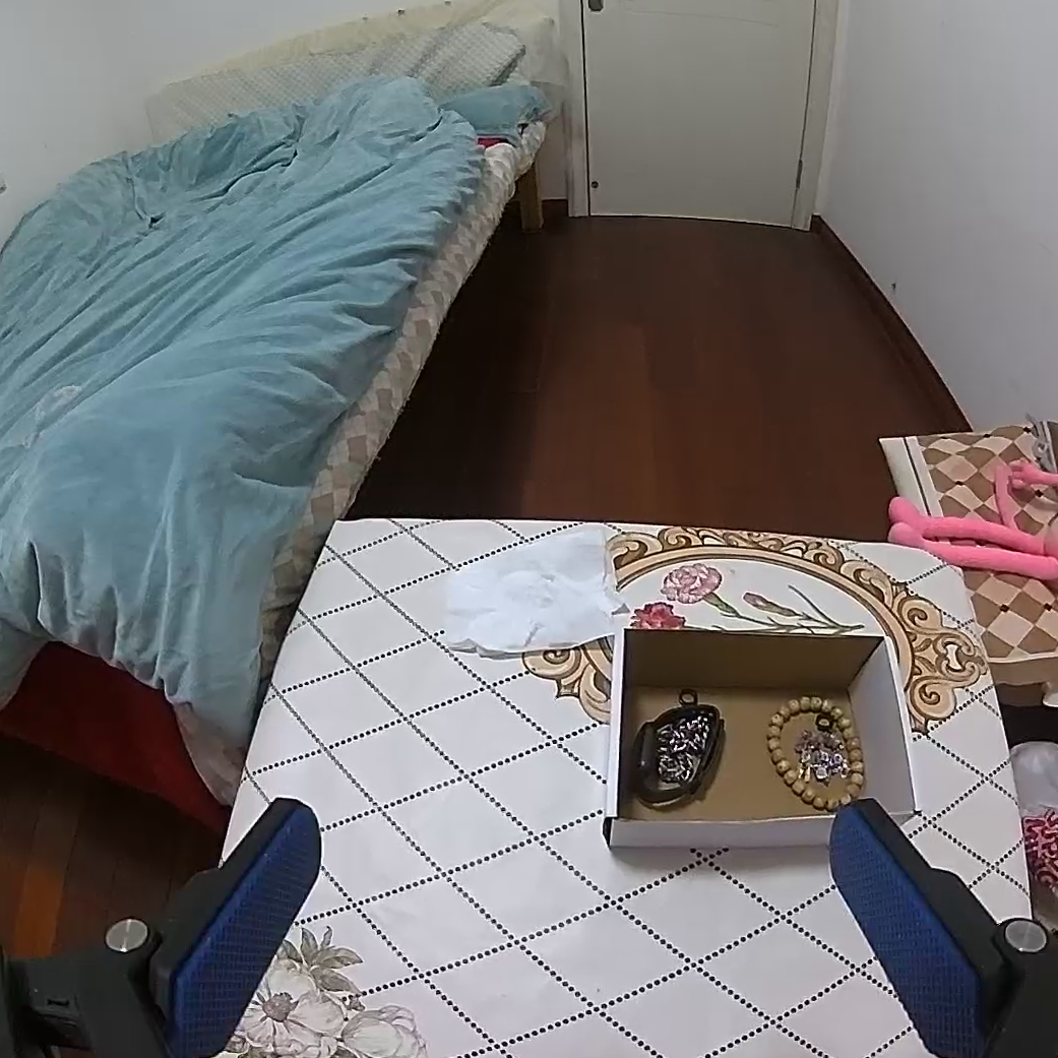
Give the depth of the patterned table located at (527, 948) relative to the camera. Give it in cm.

34

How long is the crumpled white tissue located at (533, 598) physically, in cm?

13

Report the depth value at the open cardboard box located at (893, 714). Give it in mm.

346

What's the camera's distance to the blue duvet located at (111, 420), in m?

0.38

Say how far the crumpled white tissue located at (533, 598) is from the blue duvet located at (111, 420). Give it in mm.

381

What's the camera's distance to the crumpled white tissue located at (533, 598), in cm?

47

